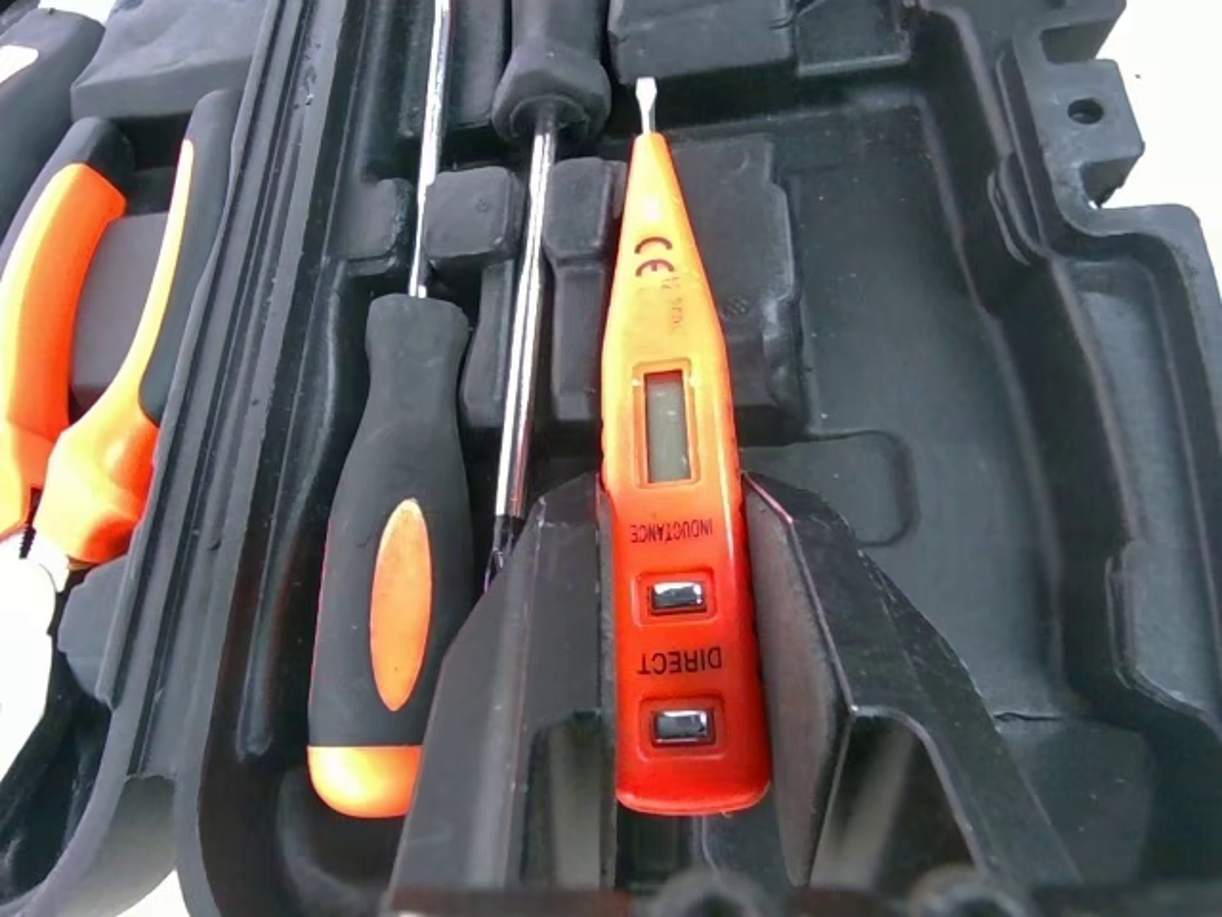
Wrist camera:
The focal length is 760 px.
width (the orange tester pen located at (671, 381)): 16 mm
